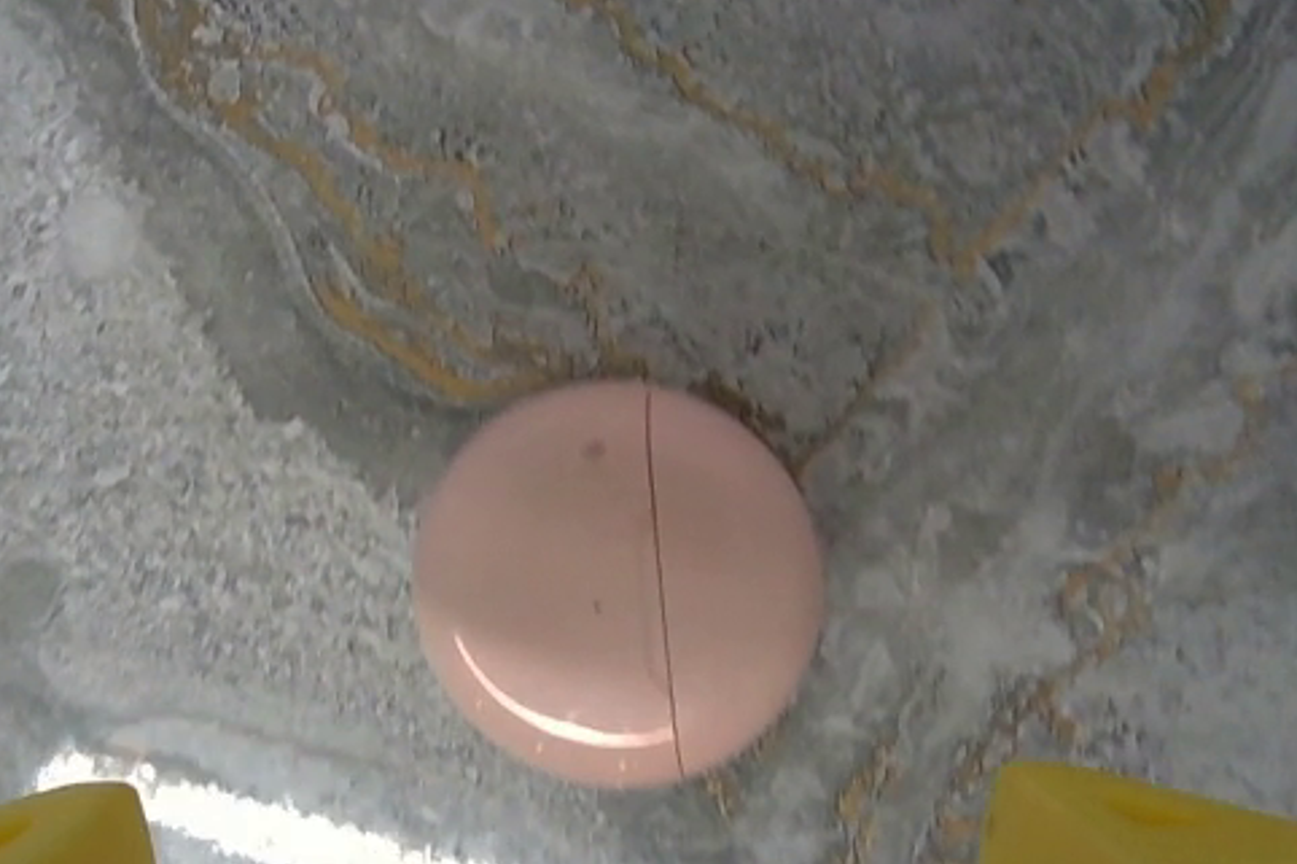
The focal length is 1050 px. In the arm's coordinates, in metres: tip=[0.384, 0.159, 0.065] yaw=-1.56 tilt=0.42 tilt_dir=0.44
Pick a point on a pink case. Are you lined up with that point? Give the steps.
Pink case: at (617, 580)
Spot straight below the gripper: (608, 715)
Offset right in the image ≈ 0.001 m
Offset up in the image ≈ 0.016 m
Image right, in the arm's axes = (cos(yaw), sin(yaw)) = (cos(-1.56), sin(-1.56)) = (0.011, -1.000)
Image up, in the arm's axes = (-sin(yaw), cos(yaw)) = (1.000, 0.011)
Move = offset right × image right + offset up × image up = 0.001 × (0.011, -1.000) + 0.016 × (1.000, 0.011) = (0.016, -0.001) m
New position = tip + move = (0.384, 0.159) + (0.016, -0.001) = (0.400, 0.158) m
Distance to move = √(0.016² + (-0.001)²) = 0.016 m
Lined up (within 0.02 m)? 0.016 < 0.02, so yes
